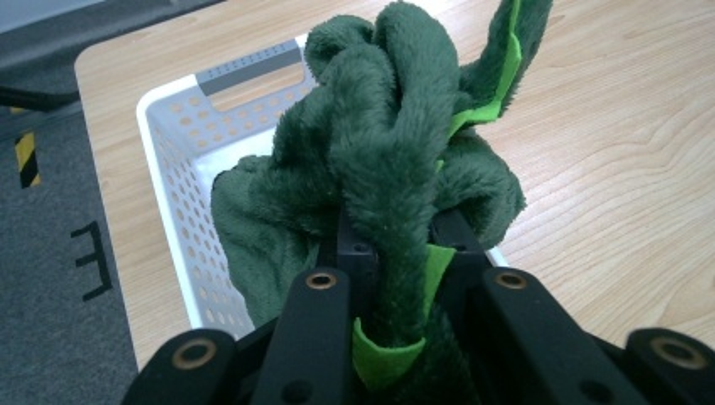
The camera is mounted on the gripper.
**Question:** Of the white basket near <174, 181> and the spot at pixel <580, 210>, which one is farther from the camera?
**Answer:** The spot at pixel <580, 210>.

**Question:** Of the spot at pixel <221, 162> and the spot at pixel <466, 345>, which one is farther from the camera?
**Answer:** The spot at pixel <221, 162>.

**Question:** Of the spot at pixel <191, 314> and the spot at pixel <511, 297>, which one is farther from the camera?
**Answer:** The spot at pixel <191, 314>.

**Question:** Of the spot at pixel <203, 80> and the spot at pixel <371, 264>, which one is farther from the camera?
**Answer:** The spot at pixel <203, 80>.

